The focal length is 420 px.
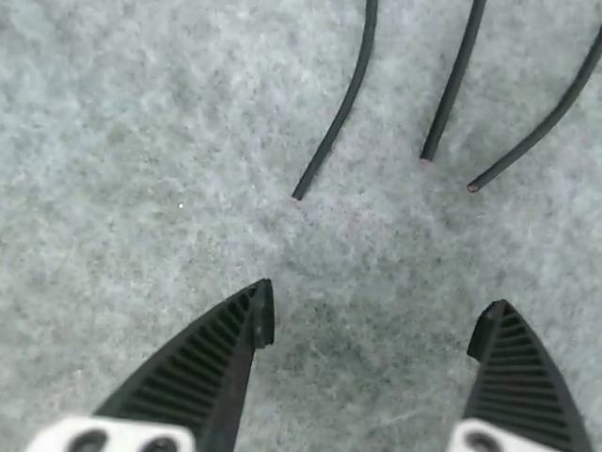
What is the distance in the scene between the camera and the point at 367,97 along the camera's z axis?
14.3 cm

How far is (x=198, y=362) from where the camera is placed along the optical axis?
9.3cm

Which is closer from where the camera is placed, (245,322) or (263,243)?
(245,322)

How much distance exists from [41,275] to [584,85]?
196 millimetres

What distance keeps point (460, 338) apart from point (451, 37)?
105mm

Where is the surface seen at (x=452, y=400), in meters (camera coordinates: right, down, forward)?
(0.050, 0.061, 0.148)

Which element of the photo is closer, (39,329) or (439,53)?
(39,329)

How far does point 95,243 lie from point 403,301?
10.0 centimetres

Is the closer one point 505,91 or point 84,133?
point 84,133

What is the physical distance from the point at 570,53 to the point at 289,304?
139mm

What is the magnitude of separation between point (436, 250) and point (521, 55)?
7.8cm

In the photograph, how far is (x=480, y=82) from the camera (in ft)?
0.495

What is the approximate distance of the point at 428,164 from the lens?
14.7 cm

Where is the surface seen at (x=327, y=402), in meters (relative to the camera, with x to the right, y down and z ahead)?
(0.006, 0.058, 0.140)

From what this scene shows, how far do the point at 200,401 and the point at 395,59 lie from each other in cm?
12.1

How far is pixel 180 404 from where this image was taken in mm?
82

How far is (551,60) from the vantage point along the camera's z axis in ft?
0.513

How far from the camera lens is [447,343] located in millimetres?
148

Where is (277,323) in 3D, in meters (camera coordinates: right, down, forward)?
(-0.011, 0.031, 0.137)

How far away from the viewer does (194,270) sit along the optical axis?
0.132 meters

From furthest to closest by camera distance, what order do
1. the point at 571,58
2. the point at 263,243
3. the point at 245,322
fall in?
1. the point at 571,58
2. the point at 263,243
3. the point at 245,322

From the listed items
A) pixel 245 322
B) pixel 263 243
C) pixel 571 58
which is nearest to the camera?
pixel 245 322

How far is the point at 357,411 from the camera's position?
0.142 m
